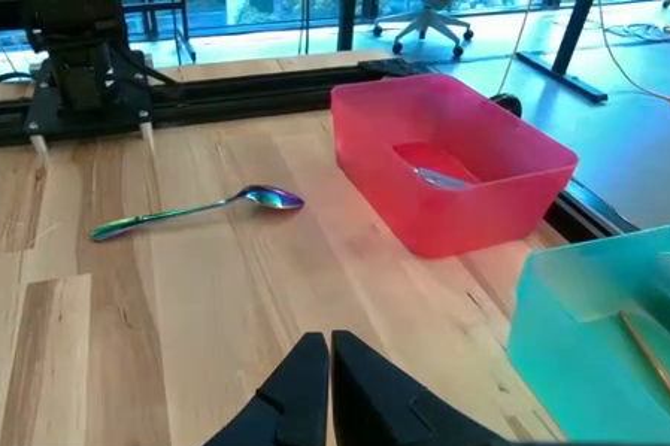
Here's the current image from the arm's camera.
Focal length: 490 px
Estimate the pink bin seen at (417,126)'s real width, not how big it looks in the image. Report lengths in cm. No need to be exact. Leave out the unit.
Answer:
20
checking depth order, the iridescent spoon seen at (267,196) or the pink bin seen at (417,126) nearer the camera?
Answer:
iridescent spoon
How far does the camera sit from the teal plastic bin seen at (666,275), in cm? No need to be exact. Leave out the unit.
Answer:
30
